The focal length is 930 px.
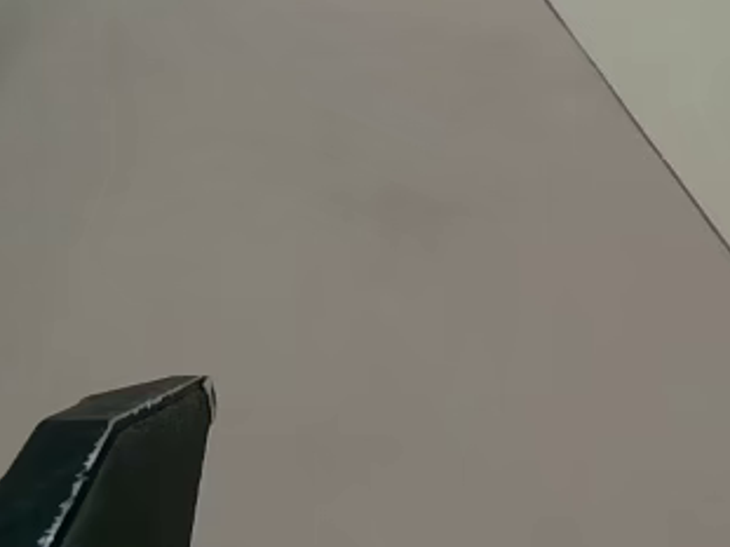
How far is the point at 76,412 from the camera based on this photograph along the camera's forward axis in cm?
8.1

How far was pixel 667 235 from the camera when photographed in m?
0.35

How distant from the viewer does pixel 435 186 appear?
0.34m

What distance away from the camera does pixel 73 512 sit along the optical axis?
66 millimetres

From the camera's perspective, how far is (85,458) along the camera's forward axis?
7.1 cm

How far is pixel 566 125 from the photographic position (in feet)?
1.25
